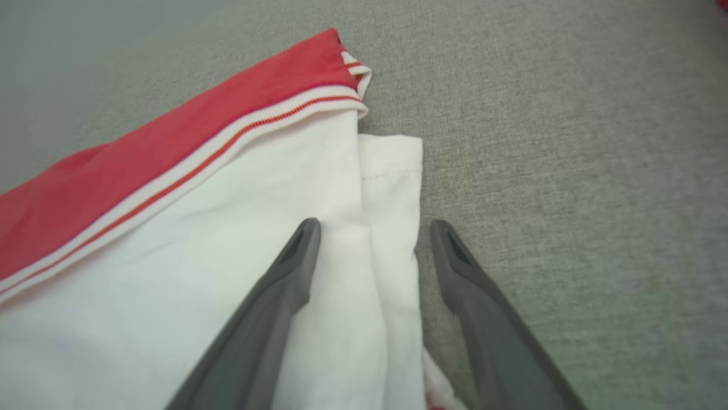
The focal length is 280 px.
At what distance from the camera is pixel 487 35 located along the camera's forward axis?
0.131 metres

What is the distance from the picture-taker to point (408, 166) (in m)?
0.106

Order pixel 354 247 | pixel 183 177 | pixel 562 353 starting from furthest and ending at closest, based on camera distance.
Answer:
pixel 183 177, pixel 354 247, pixel 562 353

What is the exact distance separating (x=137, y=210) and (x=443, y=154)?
0.446ft

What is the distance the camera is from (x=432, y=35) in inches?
5.59

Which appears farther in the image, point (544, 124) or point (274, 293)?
point (544, 124)

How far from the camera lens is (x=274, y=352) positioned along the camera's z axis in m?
0.069

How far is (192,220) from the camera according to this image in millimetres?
119

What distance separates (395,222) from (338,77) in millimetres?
73

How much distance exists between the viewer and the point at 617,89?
3.95 inches

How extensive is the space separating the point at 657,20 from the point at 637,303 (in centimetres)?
12.3

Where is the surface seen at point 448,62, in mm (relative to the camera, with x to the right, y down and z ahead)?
(40, -65, 130)

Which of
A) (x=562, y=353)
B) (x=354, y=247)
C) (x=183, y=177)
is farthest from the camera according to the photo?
(x=183, y=177)

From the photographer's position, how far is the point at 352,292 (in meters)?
0.088

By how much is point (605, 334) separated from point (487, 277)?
3.3 cm

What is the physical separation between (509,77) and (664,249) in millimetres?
80

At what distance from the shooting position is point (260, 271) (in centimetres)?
10.1

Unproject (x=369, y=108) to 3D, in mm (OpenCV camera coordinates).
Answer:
(3, -43, 129)

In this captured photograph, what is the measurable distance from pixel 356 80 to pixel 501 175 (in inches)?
3.20

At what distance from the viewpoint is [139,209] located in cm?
12.6

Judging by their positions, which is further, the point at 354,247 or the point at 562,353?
the point at 354,247

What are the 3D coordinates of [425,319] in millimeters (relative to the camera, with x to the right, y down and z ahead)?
(19, 35, 84)

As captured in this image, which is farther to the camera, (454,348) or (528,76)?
(528,76)
